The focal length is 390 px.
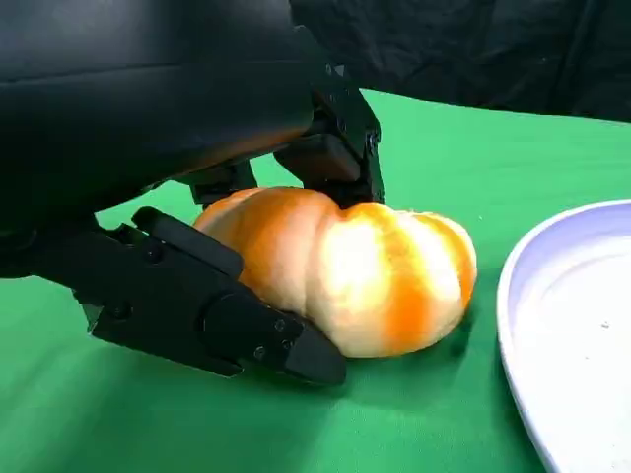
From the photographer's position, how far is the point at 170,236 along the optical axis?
84 mm

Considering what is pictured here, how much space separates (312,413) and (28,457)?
8.4 centimetres

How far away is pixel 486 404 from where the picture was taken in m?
0.119

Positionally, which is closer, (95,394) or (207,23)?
(207,23)

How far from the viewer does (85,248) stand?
0.072 metres

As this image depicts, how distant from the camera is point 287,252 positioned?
109mm

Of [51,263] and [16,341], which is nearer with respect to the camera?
[51,263]

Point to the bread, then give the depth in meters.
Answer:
[365,277], 0.109 meters

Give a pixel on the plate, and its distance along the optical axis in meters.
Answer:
(572, 315), 0.141 meters

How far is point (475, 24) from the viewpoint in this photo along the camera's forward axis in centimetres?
63.5

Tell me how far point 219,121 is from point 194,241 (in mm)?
30

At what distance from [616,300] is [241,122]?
155 millimetres

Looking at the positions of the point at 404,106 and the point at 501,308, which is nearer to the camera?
the point at 501,308

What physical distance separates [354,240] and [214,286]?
4.3cm

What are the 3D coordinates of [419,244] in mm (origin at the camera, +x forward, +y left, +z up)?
(114, -29, -2)

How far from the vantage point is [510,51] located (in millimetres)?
632

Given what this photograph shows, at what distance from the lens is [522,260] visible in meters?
0.141

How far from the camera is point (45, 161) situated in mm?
52

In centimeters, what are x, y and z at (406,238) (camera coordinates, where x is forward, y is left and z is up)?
(11.4, -2.5, 0.0)
